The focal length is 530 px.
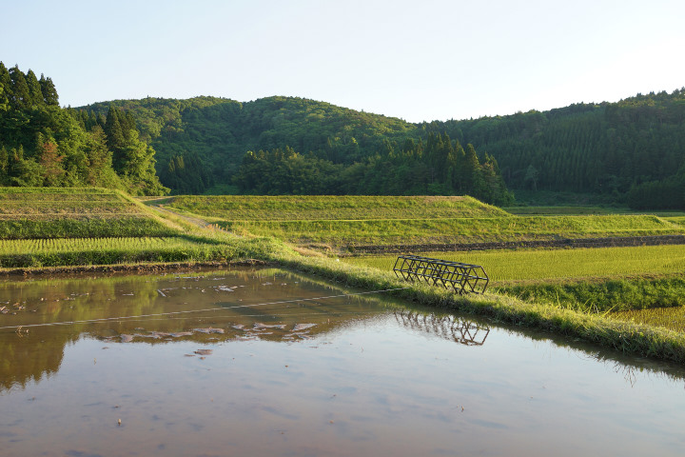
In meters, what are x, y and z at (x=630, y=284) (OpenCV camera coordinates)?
(7.75, 1.50, 14.40)

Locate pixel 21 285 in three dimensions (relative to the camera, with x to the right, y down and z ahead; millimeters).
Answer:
(-8188, 1443, 13633)

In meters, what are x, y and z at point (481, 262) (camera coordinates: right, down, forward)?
(5.63, 1.36, 21.58)

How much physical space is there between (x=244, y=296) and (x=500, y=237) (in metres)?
22.1

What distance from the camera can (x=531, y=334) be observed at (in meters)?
8.98

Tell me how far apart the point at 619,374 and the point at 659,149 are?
78686 mm

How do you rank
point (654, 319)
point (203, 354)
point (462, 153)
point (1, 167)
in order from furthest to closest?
1. point (462, 153)
2. point (1, 167)
3. point (654, 319)
4. point (203, 354)

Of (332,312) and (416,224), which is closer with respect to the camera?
(332,312)

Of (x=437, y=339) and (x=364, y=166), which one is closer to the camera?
(x=437, y=339)

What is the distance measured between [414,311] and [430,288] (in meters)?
0.97

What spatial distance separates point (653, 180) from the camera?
70375 mm

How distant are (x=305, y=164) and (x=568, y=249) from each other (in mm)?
51387

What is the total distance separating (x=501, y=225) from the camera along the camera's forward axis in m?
33.9

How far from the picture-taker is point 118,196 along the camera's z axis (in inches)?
1231

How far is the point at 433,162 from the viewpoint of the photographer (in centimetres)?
6638

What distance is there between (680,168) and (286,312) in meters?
66.0

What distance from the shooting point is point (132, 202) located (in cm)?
3048

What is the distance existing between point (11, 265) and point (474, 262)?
640 inches

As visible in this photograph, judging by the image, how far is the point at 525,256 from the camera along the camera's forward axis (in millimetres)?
23688

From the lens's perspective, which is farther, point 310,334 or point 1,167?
point 1,167

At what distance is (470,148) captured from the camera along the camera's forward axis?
6225 cm

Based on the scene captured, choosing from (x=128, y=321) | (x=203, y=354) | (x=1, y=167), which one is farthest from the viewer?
(x=1, y=167)

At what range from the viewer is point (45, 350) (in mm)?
7949
